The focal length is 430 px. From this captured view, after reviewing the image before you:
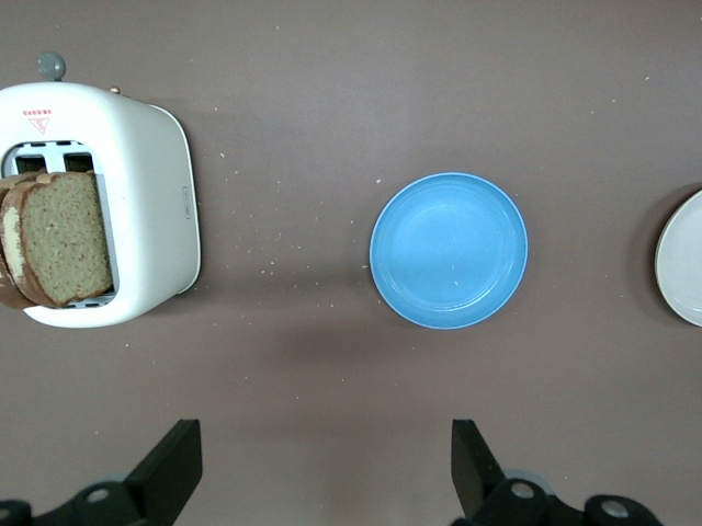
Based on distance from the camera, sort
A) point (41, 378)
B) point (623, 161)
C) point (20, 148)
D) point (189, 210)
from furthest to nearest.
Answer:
point (41, 378)
point (623, 161)
point (189, 210)
point (20, 148)

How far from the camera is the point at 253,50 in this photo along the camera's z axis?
1.646 feet

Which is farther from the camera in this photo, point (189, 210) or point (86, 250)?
point (189, 210)

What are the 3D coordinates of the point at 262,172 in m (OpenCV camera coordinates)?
(-0.115, -0.119, 0.530)

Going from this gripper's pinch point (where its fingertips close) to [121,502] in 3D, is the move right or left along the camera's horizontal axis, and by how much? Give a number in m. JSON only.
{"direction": "left", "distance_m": 0.046}

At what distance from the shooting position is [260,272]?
555mm

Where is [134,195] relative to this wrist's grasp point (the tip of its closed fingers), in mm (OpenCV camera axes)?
(-190, -128, 220)

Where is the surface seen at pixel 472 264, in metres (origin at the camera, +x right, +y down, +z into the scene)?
(0.152, -0.004, 0.550)

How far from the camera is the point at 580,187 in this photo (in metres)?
0.540

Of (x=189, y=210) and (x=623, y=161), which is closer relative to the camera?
(x=189, y=210)

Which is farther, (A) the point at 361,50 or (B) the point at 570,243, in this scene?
(B) the point at 570,243

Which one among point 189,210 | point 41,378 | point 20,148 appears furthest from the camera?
point 41,378

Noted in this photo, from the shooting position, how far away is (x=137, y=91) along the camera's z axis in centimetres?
50.8

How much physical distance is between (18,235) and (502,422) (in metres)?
0.596

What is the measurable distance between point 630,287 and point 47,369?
79.8 centimetres

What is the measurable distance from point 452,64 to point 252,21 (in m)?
0.242

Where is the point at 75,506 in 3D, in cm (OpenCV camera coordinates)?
(-6.6, 5.6, 9.9)

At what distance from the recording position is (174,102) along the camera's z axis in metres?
0.511

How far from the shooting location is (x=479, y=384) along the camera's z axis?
590 mm

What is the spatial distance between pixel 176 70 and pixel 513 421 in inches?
25.22

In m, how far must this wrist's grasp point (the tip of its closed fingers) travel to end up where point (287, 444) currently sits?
0.487

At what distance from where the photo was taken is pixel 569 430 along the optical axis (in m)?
0.607

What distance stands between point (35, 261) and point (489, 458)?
349mm

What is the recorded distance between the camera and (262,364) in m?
0.580

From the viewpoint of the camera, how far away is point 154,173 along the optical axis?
1.365 ft

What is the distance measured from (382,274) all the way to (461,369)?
0.179 metres

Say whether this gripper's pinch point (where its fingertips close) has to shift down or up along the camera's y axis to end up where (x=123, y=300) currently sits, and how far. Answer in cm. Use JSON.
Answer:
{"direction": "up", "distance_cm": 3.1}
